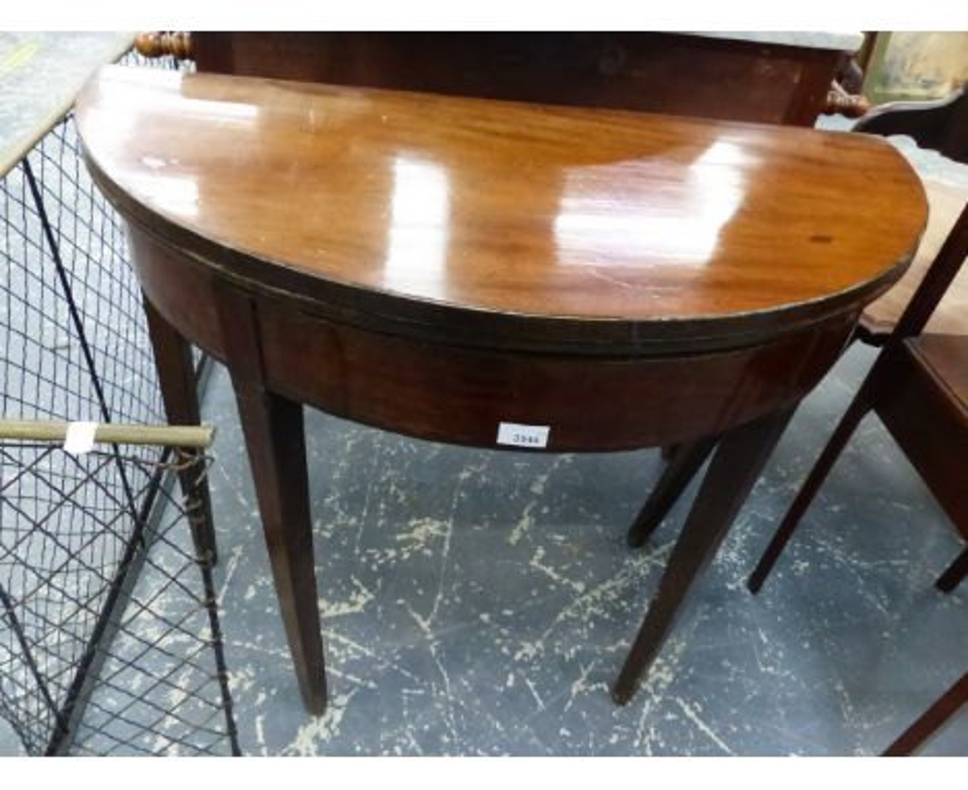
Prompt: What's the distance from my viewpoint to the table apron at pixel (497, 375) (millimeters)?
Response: Approximately 1097 millimetres.

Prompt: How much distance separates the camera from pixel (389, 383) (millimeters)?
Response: It's roughly 1128 millimetres from the lens.

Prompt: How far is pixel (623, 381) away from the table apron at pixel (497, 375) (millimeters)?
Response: About 138 millimetres, straight-line.

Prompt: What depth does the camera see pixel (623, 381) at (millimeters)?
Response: Its depth is about 1107 millimetres.

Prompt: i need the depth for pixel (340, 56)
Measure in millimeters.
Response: Looks like 1598 millimetres.

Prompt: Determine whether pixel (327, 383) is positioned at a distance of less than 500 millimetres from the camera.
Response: No

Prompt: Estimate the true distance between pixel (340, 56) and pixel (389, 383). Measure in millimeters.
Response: Just about 709 millimetres.

